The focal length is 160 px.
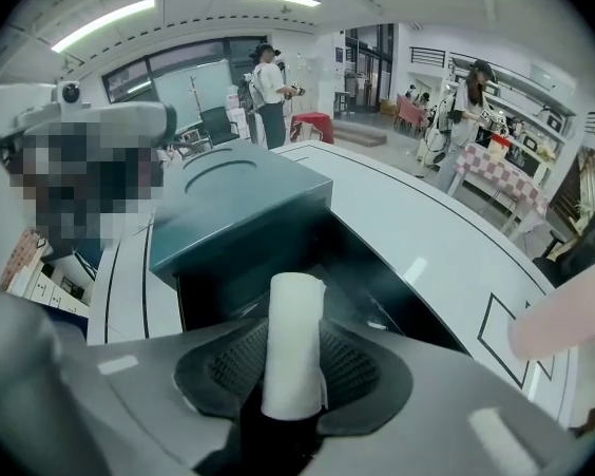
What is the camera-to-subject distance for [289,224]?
128mm

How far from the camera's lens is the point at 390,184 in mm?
257

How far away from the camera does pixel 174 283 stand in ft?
0.304

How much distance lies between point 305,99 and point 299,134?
217.4 cm

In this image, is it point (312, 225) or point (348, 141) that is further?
point (348, 141)

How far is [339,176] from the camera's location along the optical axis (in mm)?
280

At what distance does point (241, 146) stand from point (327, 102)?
4.875 meters

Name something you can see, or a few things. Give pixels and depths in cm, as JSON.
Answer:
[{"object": "roll", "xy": [294, 304], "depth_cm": 9.2}]

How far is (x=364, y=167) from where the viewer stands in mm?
305

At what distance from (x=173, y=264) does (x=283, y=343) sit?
0.085 meters

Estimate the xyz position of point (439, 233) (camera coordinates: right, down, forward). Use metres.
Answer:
(0.189, -0.007, 0.172)

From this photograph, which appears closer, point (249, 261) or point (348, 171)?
point (249, 261)

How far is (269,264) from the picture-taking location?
0.453ft

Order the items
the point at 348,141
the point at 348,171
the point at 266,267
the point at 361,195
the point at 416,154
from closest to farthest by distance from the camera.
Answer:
the point at 266,267, the point at 361,195, the point at 348,171, the point at 416,154, the point at 348,141

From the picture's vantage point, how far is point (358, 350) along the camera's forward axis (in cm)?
6.7

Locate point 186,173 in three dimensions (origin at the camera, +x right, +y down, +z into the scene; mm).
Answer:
(-152, -89, 185)

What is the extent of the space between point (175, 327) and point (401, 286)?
194mm

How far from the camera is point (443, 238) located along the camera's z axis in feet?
0.545
